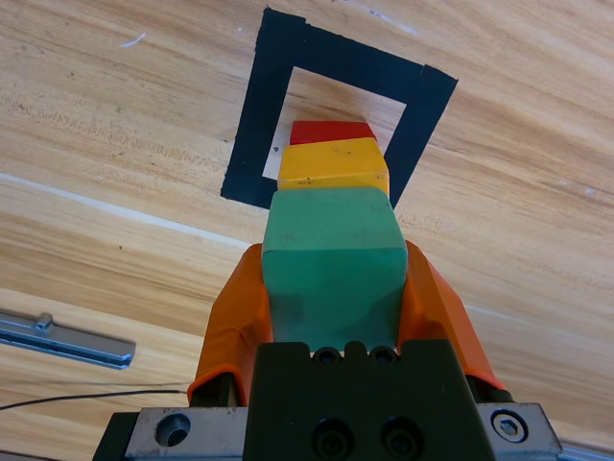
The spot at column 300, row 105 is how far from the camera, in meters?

0.200 meters

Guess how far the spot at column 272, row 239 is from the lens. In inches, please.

4.5 inches

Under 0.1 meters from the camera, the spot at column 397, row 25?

no

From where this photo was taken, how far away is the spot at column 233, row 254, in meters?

0.248 meters

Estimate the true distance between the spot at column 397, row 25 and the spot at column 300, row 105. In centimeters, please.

6.0 centimeters

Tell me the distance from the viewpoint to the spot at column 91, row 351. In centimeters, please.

27.5 centimeters

